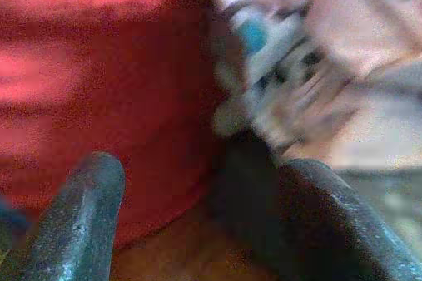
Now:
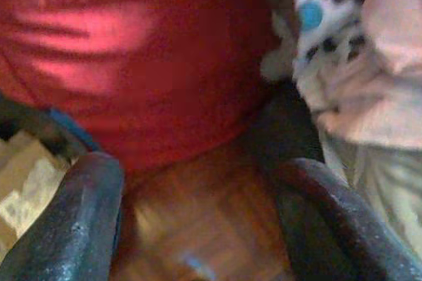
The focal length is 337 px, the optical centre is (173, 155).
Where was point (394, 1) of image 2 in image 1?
[340, 6]
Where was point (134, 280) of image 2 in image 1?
out of view
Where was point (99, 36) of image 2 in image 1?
[12, 84]
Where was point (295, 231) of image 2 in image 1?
on the gripper
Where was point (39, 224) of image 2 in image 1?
on the gripper
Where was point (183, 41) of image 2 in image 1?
[121, 91]
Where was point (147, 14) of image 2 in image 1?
[72, 55]
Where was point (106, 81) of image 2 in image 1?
[32, 144]
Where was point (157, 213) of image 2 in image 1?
out of view
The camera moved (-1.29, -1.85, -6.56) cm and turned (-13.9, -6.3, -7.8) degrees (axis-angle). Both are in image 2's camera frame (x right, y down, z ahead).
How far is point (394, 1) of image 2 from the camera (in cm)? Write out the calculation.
In image 1: (340, 6)
Lens distortion: too large to triangulate
Depth by eye ≈ 25.1 cm
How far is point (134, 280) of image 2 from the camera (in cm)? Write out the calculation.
In image 1: out of view, so can't triangulate
Depth by eye ≈ 63.1 cm
